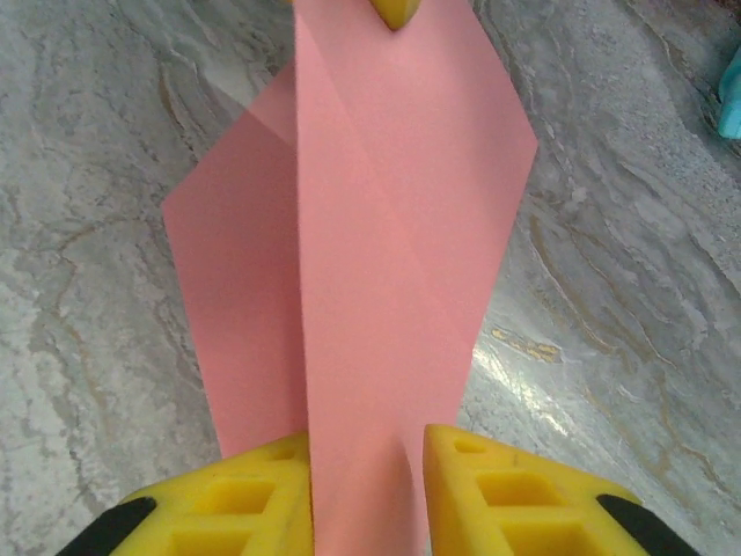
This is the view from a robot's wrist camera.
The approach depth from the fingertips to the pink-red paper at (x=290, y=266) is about 1.7 in.
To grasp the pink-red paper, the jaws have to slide left.
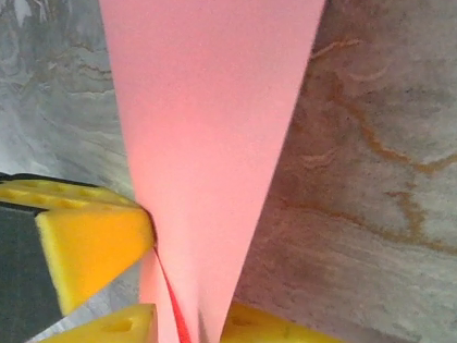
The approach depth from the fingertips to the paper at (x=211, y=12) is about 1.3 in.
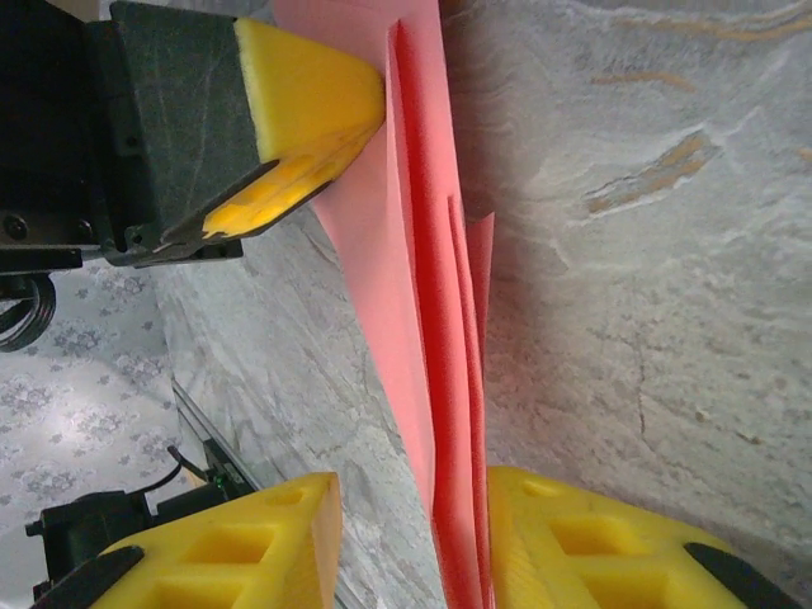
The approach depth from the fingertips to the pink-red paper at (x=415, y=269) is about 1.4 in.
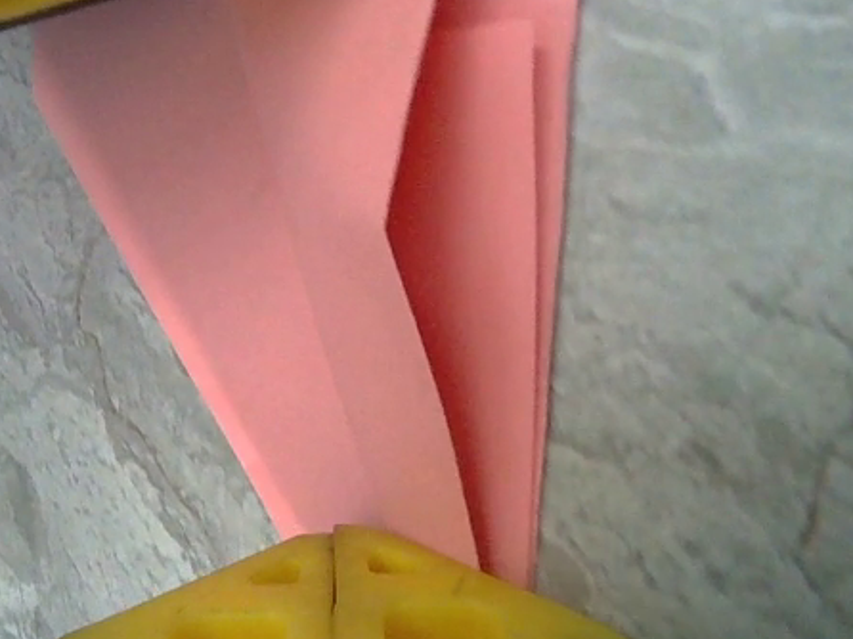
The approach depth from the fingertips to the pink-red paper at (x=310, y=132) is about 0.8 in.
